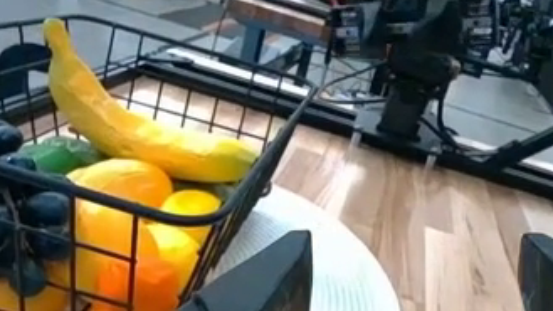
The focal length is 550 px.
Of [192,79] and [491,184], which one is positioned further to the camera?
[192,79]

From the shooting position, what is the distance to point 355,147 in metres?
0.724

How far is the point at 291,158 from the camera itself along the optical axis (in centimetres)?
64.0

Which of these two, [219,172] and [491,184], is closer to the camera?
[219,172]

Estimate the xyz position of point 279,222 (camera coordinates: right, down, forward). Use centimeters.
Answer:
(0.5, 6.0, 49.1)

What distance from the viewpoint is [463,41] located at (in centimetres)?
58.0

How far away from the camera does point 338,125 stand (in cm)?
74.9

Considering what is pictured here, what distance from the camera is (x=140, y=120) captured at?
0.444 meters

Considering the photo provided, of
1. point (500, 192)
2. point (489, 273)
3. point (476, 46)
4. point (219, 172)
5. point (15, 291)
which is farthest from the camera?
point (500, 192)

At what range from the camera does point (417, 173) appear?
680mm

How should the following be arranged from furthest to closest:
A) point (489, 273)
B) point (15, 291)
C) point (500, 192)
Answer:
point (500, 192), point (489, 273), point (15, 291)

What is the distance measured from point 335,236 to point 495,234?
199 millimetres

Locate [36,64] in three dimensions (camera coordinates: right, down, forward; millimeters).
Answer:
(-251, -96, 636)

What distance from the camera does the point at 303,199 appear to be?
544 mm

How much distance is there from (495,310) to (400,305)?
87 millimetres

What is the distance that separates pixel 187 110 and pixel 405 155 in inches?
11.38

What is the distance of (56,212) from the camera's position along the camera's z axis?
0.295m

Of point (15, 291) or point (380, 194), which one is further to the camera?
point (380, 194)

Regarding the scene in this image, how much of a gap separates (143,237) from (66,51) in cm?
18.4

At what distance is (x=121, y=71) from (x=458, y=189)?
45.2 cm

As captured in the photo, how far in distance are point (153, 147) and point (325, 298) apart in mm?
170

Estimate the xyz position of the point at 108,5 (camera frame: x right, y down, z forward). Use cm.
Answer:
(-125.8, -114.8, 449.2)

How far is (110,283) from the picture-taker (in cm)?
30.2
